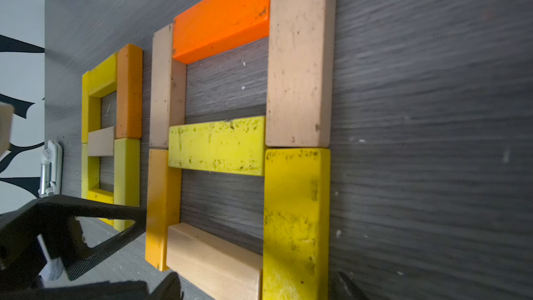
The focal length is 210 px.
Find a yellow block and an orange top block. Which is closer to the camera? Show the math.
Yellow block: pixel (297, 169), depth ≈ 9.8 cm
Orange top block: pixel (225, 22), depth ≈ 12.7 cm
Depths: 9.8 < 12.7
Closer to the camera: yellow block
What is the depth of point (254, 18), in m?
0.115
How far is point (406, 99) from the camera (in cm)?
8.4
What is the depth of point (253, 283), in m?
0.115
